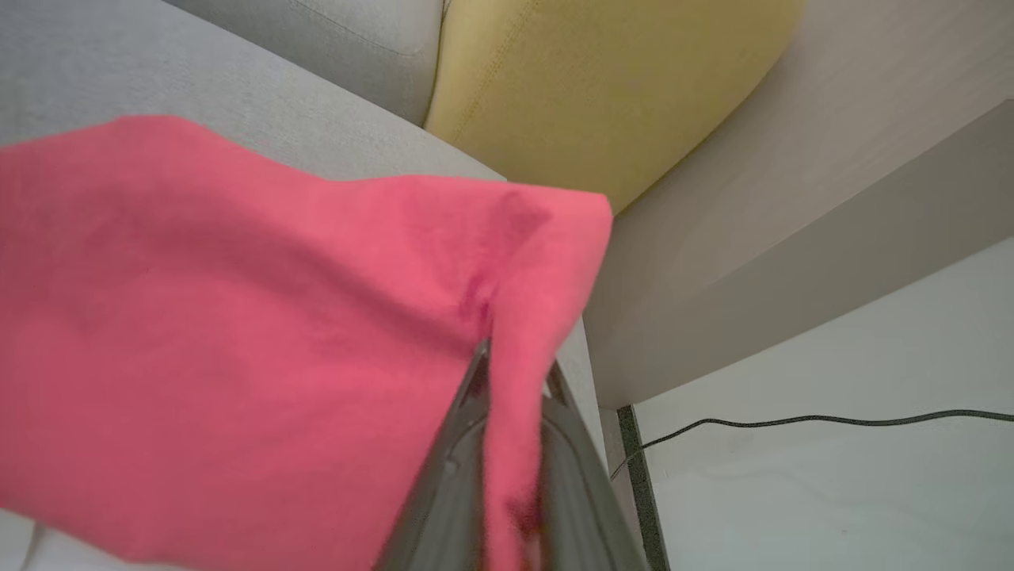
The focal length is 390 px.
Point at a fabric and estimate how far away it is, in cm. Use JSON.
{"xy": [589, 86], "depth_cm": 42.6}
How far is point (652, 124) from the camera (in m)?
0.463
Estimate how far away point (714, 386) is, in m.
0.659
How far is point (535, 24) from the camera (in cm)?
38.7
